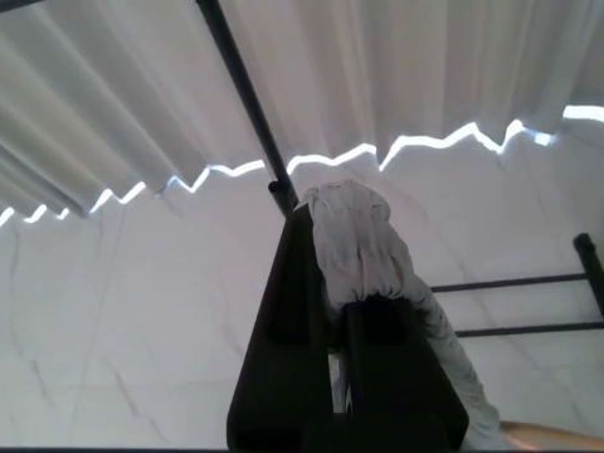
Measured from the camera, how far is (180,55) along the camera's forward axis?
3.944ft

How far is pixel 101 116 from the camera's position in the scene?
1379 millimetres

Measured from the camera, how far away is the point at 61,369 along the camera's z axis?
1455 mm

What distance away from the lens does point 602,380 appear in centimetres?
108.3

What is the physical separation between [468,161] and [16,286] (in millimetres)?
1903

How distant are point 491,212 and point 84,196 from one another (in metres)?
1.624

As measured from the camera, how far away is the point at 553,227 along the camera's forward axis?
4.284 feet

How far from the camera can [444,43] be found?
46.60 inches

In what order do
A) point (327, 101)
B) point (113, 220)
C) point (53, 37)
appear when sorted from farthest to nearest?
point (113, 220)
point (327, 101)
point (53, 37)

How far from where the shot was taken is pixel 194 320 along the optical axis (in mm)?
1434

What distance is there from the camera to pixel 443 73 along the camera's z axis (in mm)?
1269

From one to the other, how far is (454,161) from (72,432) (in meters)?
1.619

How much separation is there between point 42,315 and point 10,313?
0.541ft

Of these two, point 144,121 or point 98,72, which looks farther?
point 144,121

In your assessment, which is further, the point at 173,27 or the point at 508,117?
the point at 508,117

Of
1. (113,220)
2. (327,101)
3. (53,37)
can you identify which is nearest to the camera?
(53,37)

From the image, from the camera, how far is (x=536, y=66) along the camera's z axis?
1260 mm

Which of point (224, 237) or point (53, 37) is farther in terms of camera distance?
point (224, 237)

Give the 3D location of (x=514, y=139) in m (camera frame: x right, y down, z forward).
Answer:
(0.764, -0.316, 1.493)

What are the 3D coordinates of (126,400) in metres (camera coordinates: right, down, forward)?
(-0.590, 0.588, 1.344)

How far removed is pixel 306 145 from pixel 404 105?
39.4cm

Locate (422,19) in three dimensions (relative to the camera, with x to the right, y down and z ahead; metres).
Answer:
(0.331, -0.571, 1.132)

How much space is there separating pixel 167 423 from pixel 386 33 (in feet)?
4.455
